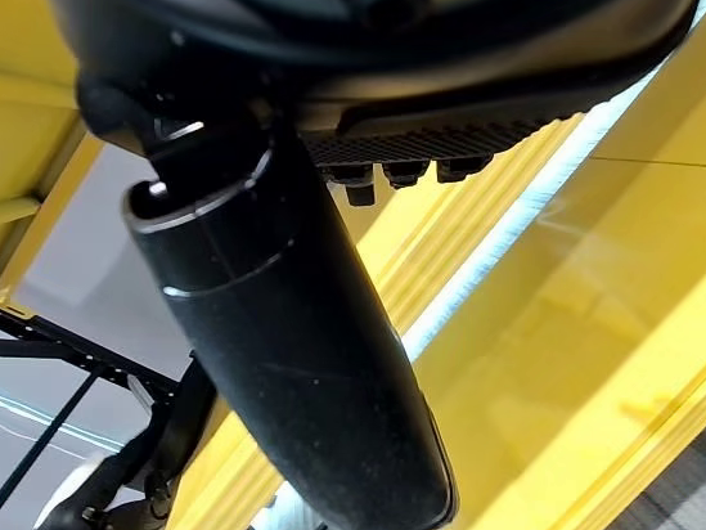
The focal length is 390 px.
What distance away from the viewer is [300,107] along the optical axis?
0.197 ft

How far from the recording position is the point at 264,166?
5.8 cm

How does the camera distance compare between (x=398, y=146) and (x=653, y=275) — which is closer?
(x=398, y=146)

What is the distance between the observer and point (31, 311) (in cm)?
70.1

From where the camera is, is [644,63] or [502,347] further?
[502,347]

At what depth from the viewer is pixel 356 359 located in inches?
2.80

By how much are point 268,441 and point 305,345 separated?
0.075 ft

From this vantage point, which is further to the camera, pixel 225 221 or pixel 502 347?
pixel 502 347

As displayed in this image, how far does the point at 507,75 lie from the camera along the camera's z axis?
59 mm

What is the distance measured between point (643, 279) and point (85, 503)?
0.74 meters

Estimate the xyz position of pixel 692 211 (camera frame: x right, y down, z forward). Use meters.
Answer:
(0.471, -0.074, 0.524)

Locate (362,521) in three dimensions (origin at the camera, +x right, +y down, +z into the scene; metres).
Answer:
(0.002, 0.056, 0.085)

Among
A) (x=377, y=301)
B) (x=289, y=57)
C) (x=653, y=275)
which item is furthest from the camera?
(x=653, y=275)

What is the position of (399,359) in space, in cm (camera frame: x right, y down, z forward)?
(1.0, 1.9, 7.9)

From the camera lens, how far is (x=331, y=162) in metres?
0.08

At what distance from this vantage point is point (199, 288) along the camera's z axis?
0.06 metres

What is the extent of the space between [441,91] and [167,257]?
0.05m

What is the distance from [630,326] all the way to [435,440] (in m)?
0.54

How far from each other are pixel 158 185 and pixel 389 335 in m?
0.05

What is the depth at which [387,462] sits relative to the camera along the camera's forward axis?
0.08 metres

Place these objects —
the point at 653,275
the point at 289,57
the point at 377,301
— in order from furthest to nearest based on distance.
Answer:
the point at 653,275 → the point at 377,301 → the point at 289,57

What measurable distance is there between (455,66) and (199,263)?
49 mm

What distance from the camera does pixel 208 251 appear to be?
0.06 m
